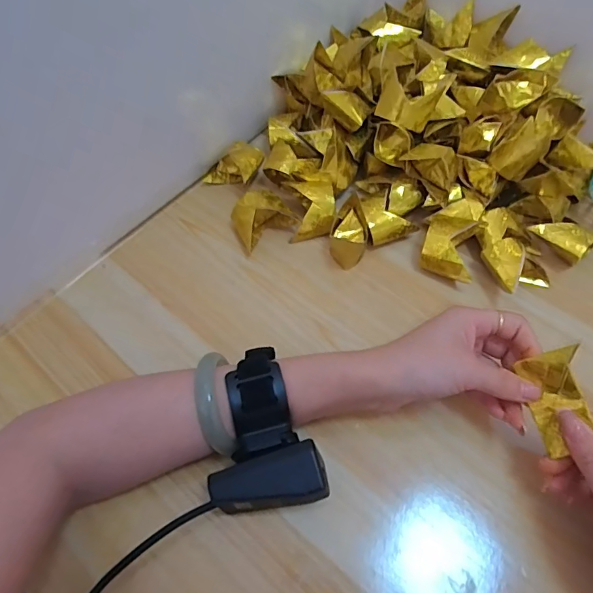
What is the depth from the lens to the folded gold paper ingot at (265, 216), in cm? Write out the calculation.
Opposite edges: (240, 244), (293, 209)
Actual size across the view ~ 5.8 cm
Size in the image = sqrt((293 - 240)**2 + (244 - 209)**2) = 64 px
Focal length ~ 450 px
Depth = focal length * actual size / size in the image = 450 * 5.8 / 64 = 40.8 cm
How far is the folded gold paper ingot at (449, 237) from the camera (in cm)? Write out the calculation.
Opposite edges: (468, 195), (451, 281)
Actual size across the view ~ 7.8 cm
Size in the image = sqrt((468 - 451)**2 + (281 - 195)**2) = 88 px
Depth = focal length * actual size / size in the image = 450 * 7.8 / 88 = 39.9 cm
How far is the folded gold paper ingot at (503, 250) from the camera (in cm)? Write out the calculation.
Opposite edges: (491, 209), (512, 292)
Actual size across the view ~ 7.6 cm
Size in the image = sqrt((512 - 491)**2 + (292 - 209)**2) = 86 px
Depth = focal length * actual size / size in the image = 450 * 7.6 / 86 = 39.8 cm
